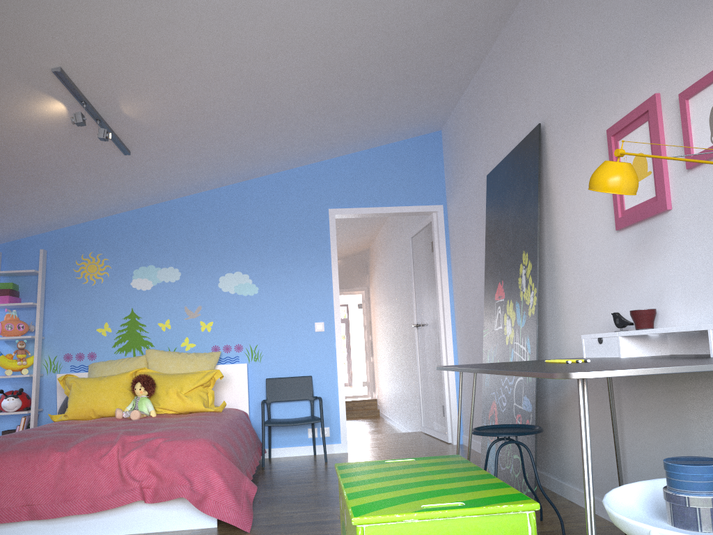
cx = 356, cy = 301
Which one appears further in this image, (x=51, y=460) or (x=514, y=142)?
(x=514, y=142)

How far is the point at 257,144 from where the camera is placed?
4653 mm

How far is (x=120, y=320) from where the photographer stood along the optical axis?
5225 millimetres

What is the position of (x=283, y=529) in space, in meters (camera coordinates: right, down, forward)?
(-0.36, 1.10, 2.98)

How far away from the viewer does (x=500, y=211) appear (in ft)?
12.9

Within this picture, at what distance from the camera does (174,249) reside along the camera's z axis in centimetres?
532

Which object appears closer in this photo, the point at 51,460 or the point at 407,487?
the point at 407,487

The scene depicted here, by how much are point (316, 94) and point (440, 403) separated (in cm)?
299

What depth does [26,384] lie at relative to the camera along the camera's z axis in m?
5.11

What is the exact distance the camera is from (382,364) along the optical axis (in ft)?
34.6

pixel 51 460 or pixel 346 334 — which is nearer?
pixel 51 460

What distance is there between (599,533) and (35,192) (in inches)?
161

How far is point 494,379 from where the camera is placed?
153 inches

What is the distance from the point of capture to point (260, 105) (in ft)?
13.1

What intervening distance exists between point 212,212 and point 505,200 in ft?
8.78

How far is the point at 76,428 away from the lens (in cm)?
375

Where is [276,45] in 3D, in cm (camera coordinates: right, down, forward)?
(-43, -137, 330)

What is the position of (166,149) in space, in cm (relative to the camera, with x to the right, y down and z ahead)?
(-131, -105, 425)

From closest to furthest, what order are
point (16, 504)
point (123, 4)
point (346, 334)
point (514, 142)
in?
point (123, 4) < point (16, 504) < point (514, 142) < point (346, 334)

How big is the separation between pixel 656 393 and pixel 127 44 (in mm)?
2781

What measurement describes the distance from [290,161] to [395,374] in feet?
15.1

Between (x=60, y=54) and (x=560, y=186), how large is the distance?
2491mm

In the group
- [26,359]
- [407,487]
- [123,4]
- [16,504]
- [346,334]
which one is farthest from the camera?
[346,334]
